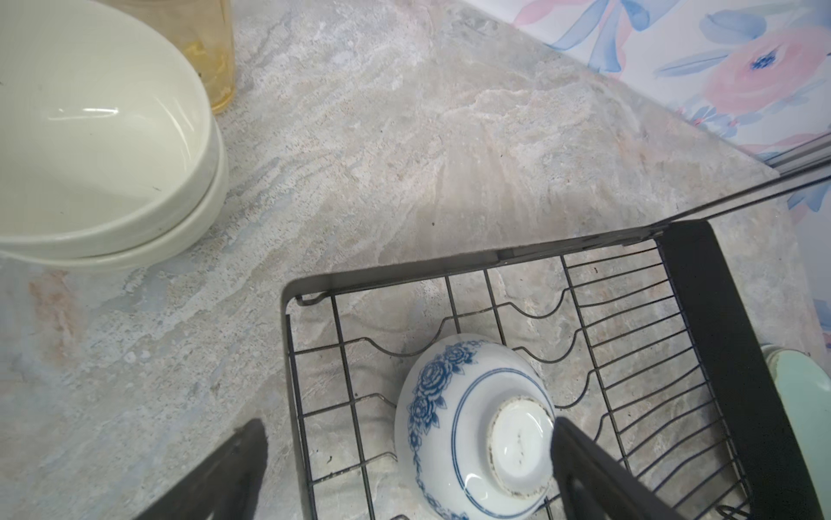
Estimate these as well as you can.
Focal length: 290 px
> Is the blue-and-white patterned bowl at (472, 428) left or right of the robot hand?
right
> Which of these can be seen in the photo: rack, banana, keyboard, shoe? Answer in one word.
Rack
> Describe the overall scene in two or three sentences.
A dark wire rack stands on a grey, marble-look surface, with an upturned piece of crockery with a blue pattern inside it. Pale stacked bowls and a yellowish transparent container sit at the upper left, and a floral-patterned surface shows at the upper right. Two dark, blurry gripper fingers reach in from the bottom edge.
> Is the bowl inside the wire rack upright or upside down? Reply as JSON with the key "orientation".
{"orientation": "upside down"}
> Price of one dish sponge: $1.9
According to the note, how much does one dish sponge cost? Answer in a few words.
$1.9
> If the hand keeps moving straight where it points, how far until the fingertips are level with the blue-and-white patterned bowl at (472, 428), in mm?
38 mm
